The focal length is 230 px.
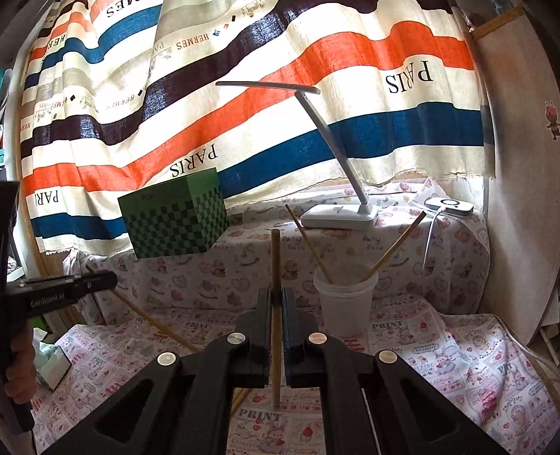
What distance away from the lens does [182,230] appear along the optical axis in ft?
1.184

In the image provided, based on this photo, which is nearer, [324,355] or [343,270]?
[324,355]

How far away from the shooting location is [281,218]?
0.470m

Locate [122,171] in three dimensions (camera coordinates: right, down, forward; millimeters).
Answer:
(-354, -130, 410)

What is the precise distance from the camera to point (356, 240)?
0.354 meters

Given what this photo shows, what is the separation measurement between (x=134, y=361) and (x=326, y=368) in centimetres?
40.4

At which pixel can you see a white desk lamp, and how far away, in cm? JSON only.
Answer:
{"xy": [340, 216], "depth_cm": 36.1}

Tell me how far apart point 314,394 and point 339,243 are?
0.233 meters

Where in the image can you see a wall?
(526, 207)

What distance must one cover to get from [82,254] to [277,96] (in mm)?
644

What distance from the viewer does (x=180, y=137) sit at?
16.71 inches

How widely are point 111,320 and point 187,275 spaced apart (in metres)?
0.339

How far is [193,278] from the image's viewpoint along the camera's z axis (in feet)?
1.368

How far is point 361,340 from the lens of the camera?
30.0cm

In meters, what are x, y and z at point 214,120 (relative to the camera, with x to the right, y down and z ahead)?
(-0.144, -0.241, 0.452)

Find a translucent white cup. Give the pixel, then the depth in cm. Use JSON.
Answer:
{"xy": [345, 303], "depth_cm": 29.0}

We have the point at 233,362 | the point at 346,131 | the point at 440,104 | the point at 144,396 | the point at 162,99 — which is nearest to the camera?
the point at 144,396

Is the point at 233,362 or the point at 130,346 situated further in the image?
the point at 130,346

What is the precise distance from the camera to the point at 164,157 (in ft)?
1.397

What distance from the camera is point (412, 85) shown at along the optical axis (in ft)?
0.835
